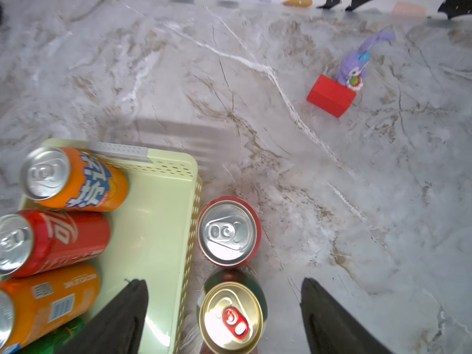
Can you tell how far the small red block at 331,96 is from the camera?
29.0 centimeters or so.
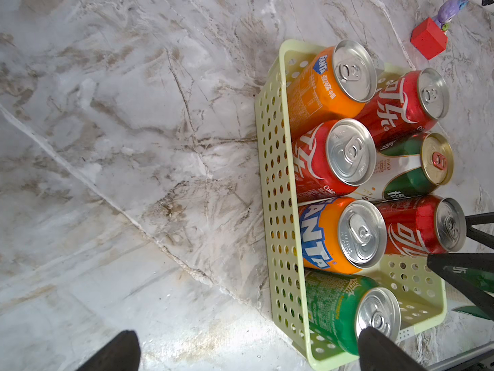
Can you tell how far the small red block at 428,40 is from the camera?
41.8 centimeters or so.
